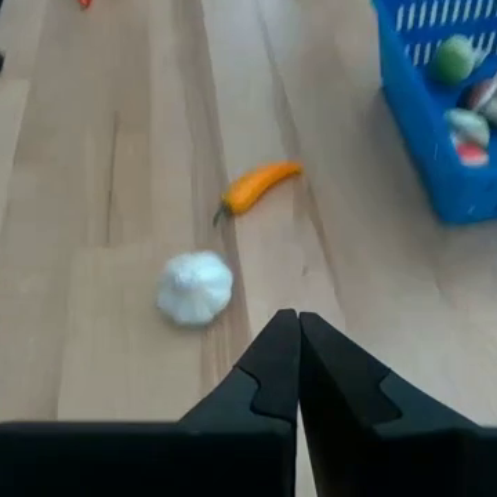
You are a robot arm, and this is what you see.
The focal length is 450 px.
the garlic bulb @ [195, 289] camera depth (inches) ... 8
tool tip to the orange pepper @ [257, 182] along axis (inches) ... 6
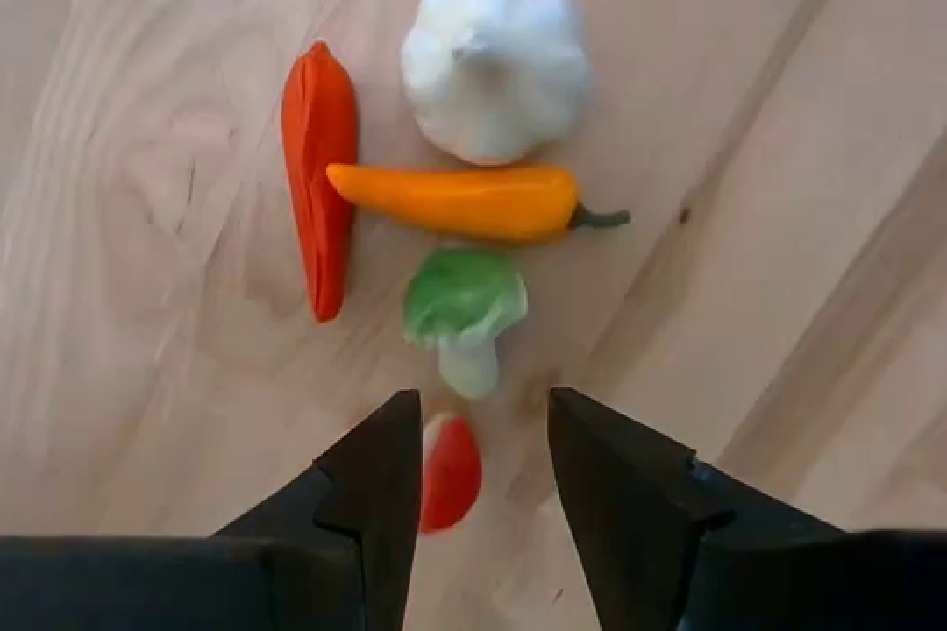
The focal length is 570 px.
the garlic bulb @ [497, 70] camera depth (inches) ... 4
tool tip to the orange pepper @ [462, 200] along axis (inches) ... 1
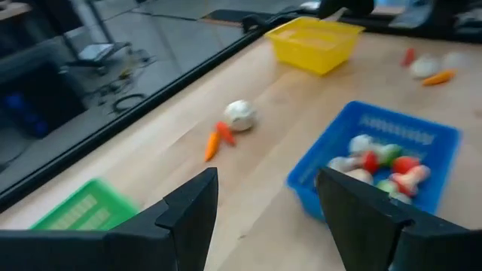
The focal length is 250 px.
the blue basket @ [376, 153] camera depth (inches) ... 11
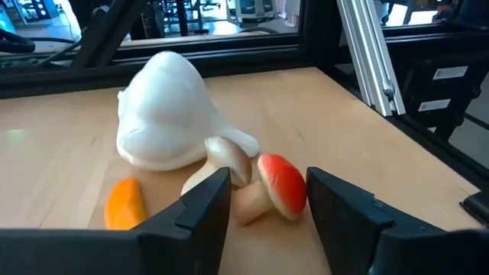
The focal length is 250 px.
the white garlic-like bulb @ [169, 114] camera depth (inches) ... 4
